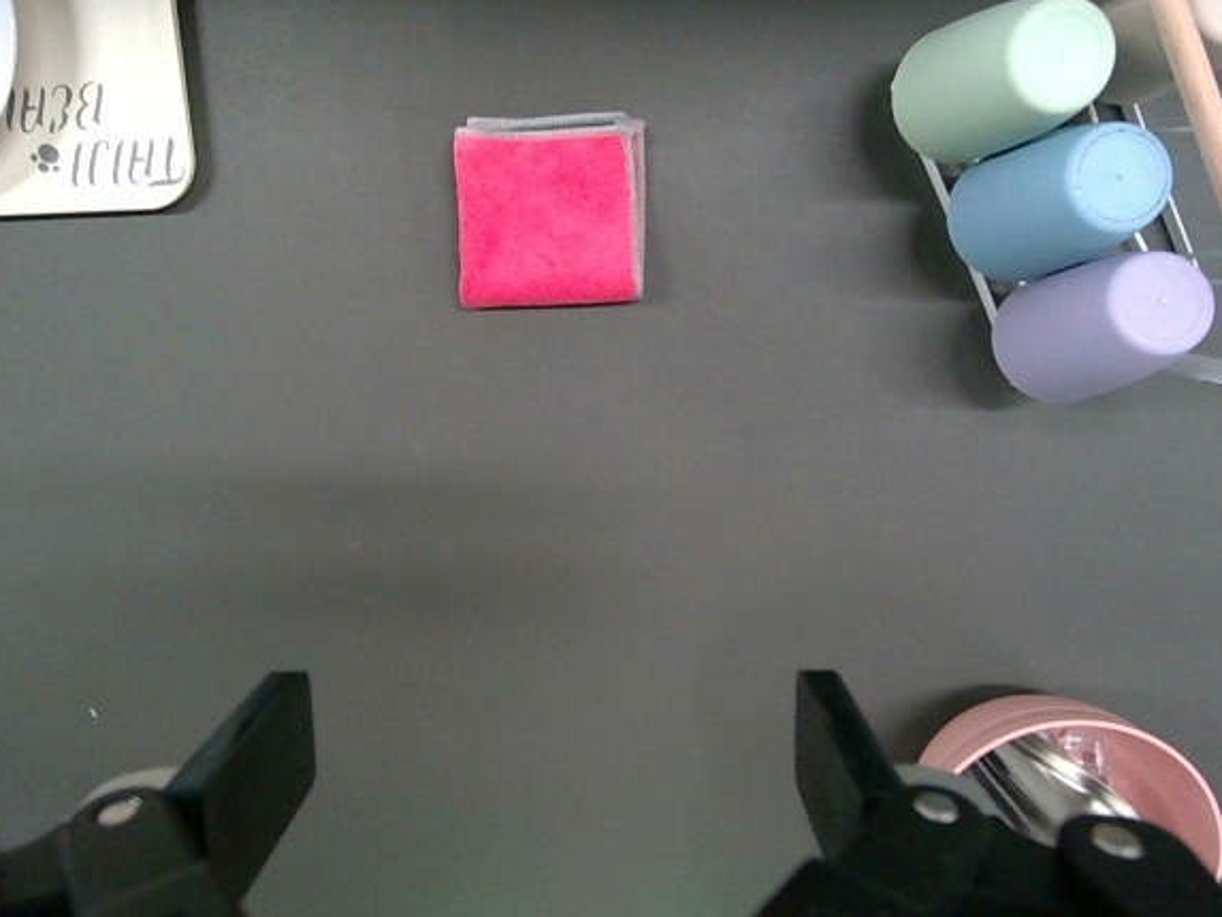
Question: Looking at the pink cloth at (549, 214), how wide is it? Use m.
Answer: Around 0.121m.

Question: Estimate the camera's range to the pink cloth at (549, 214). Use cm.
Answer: Around 53.1cm.

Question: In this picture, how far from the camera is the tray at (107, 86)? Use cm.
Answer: Around 54.8cm.

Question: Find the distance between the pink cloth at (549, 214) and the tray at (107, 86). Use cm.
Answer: Around 31.1cm.

